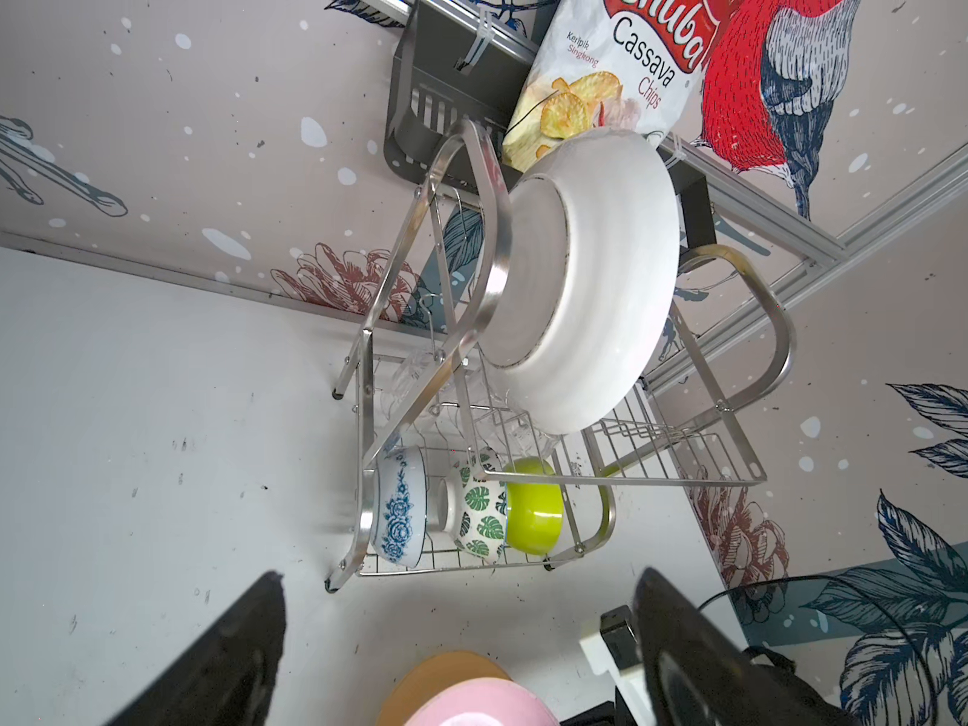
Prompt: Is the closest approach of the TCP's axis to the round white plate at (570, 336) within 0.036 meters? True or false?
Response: False

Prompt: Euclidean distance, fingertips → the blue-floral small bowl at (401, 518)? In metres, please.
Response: 0.31 meters

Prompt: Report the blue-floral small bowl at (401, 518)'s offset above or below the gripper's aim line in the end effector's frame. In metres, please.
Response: Down 0.22 meters

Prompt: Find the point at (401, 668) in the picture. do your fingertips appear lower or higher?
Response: Higher

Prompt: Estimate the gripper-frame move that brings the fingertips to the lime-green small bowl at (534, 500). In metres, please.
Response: Right 0.09 meters, down 0.27 meters and forward 0.29 meters

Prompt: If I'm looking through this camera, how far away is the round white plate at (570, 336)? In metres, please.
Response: 0.23 meters

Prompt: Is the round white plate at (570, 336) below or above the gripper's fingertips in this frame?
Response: Above

